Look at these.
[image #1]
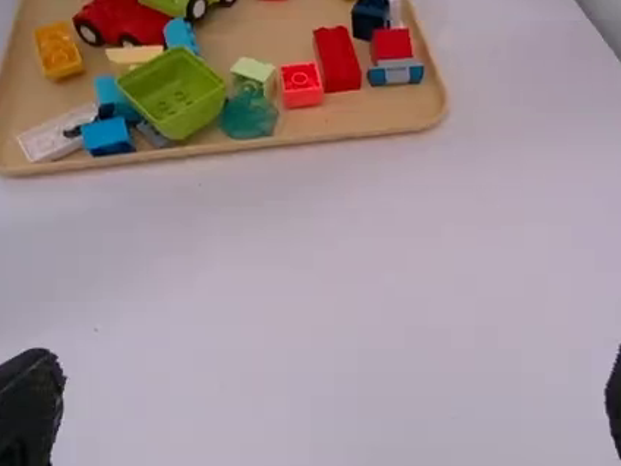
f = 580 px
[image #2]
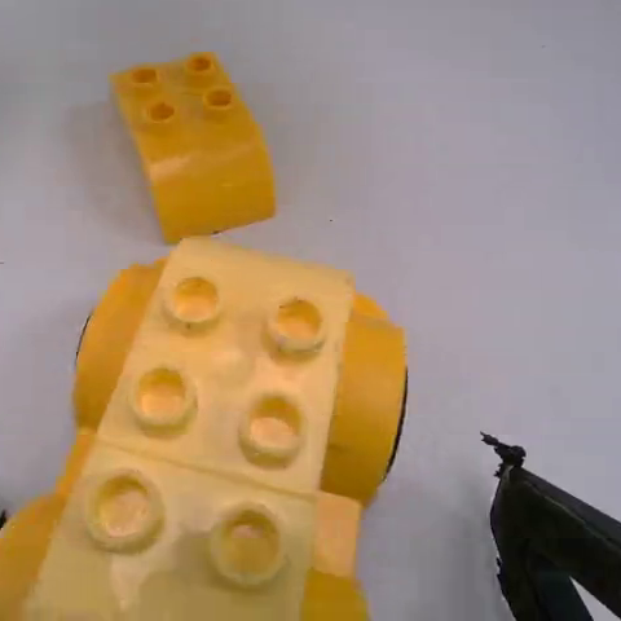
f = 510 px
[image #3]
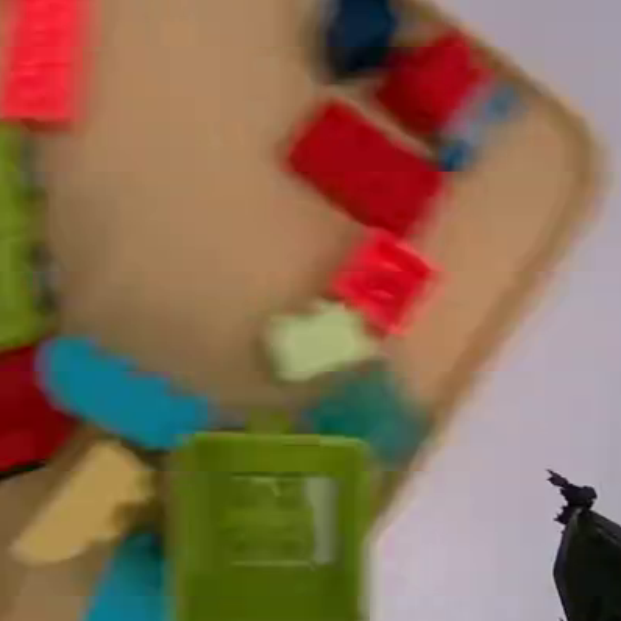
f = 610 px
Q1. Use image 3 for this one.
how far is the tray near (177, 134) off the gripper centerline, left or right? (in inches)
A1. left 1.4

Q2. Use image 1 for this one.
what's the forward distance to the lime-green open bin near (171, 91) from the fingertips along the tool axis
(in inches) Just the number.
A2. 14.9

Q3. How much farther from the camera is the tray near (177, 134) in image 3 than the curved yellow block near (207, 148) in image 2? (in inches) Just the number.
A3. 5.5

